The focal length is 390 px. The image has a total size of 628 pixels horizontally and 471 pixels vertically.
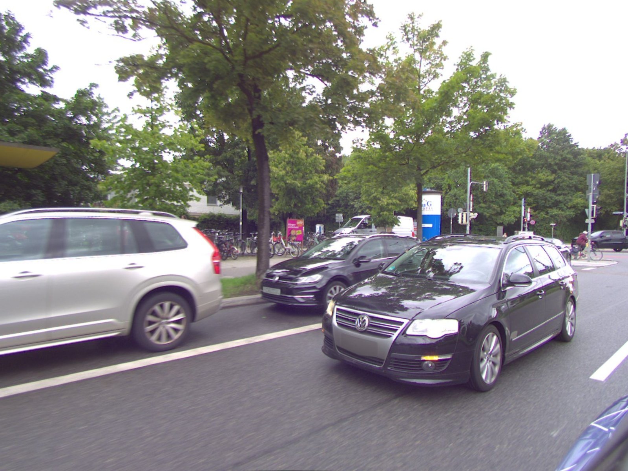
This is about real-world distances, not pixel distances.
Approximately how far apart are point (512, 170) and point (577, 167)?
321 inches

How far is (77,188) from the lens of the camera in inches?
755

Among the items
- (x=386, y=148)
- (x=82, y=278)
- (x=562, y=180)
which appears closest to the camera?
(x=82, y=278)

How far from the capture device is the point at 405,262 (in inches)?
215

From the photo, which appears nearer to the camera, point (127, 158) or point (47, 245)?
point (47, 245)

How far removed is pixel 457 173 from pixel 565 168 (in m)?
15.2

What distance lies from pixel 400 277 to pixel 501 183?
51.3m

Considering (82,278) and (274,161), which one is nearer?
(82,278)

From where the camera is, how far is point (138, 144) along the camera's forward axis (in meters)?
13.3

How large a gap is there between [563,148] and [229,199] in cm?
5154

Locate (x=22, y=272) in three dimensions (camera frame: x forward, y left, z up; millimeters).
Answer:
(3799, 2967, -361)

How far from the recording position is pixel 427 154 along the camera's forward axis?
12.5 meters

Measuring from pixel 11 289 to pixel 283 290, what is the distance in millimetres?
4238

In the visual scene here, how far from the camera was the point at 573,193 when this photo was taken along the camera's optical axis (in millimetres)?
53458

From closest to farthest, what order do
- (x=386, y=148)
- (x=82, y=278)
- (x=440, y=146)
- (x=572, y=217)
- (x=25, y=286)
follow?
(x=25, y=286) < (x=82, y=278) < (x=386, y=148) < (x=440, y=146) < (x=572, y=217)

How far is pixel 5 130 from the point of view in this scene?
16.4 metres

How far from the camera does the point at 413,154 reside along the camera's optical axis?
40.3ft

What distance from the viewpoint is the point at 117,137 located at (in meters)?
13.0

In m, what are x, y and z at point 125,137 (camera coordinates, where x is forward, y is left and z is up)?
(12.97, 6.46, 3.22)

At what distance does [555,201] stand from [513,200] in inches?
263

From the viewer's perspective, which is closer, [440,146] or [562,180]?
[440,146]

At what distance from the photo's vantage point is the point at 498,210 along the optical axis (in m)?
51.4

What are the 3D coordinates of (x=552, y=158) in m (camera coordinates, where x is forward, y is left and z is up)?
(54.44, -32.00, 9.94)
